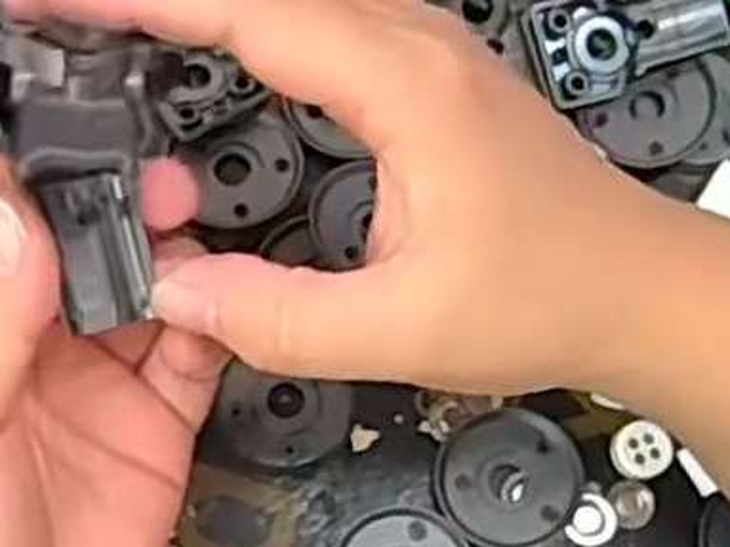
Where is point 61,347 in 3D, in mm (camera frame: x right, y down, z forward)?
(-74, 18, 307)

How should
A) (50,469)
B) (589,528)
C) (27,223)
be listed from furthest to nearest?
1. (589,528)
2. (50,469)
3. (27,223)

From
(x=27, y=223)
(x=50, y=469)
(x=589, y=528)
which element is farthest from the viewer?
(x=589, y=528)

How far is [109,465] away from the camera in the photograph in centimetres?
30.3

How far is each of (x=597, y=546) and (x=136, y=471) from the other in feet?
0.481

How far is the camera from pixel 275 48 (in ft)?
0.856

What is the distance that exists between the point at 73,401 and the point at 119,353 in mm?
18

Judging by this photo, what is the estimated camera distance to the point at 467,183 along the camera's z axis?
0.866ft

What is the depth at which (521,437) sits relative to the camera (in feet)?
1.248

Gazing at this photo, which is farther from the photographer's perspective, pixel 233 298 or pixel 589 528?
pixel 589 528

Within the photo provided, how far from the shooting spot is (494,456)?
1.243 ft

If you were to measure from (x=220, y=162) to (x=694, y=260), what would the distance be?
17.1cm

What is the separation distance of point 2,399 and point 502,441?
166 mm

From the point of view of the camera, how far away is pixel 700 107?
1.330 ft

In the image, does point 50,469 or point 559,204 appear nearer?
point 559,204

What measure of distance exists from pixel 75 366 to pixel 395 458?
4.49 inches

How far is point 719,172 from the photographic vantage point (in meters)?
0.402

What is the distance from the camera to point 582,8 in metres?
0.409

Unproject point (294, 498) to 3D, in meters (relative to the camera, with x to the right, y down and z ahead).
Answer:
(-0.021, 0.068, 0.377)

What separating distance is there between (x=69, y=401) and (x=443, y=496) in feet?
0.405

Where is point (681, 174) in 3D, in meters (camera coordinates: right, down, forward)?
(0.101, -0.031, 0.411)

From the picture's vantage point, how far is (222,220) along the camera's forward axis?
15.42 inches

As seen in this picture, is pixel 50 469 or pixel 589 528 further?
pixel 589 528
